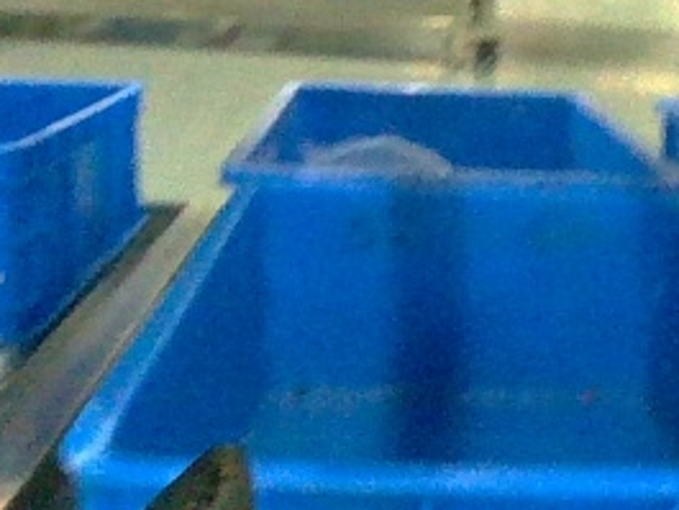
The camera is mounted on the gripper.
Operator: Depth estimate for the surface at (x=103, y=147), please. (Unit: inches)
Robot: It's roughly 42.5 inches from the lens.
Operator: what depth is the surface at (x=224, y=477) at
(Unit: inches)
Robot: Approximately 3.8 inches.
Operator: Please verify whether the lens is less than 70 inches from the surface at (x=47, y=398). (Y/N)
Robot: Y
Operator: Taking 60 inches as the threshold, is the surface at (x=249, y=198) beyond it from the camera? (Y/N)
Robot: N
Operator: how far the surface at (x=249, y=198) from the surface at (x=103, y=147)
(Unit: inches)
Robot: Roughly 16.5 inches.
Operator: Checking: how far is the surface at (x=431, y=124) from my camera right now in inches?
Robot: It's about 44.6 inches away.
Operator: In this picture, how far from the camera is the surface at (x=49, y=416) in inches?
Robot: The surface at (x=49, y=416) sits about 29.1 inches away.
